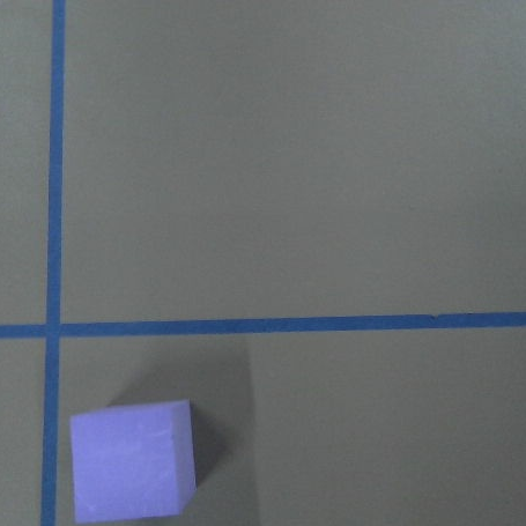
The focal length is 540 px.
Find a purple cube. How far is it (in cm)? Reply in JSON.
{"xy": [133, 456], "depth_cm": 30.7}
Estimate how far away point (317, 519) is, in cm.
35.6
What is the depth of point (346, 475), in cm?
35.9
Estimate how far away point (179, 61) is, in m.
0.404
